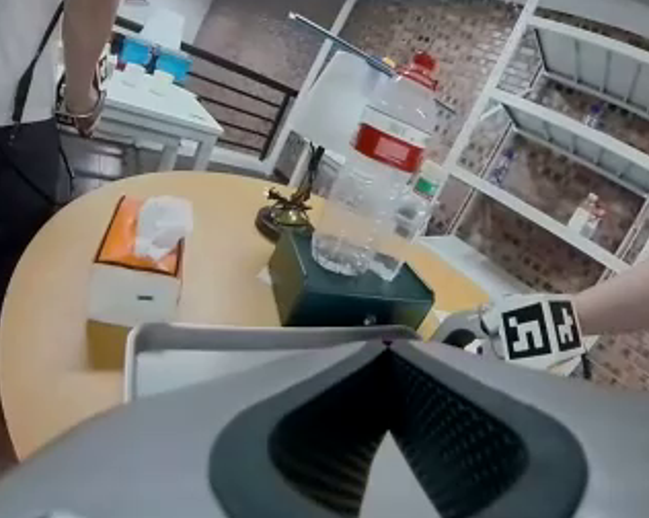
* **closer: the tray at pixel x=198, y=350 or the surface at x=461, y=23:** the tray at pixel x=198, y=350
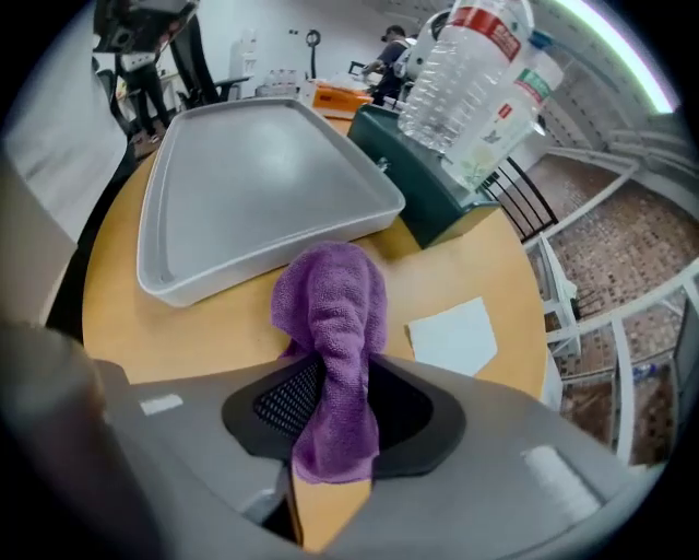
* **closer: the bare table at pixel x=206, y=327 or the tray at pixel x=251, y=176:** the bare table
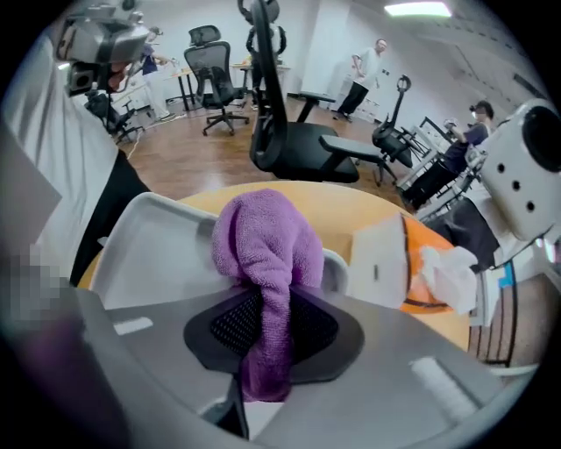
* **closer: the single purple cloth at pixel x=262, y=245 or the surface at x=228, y=157:** the single purple cloth at pixel x=262, y=245
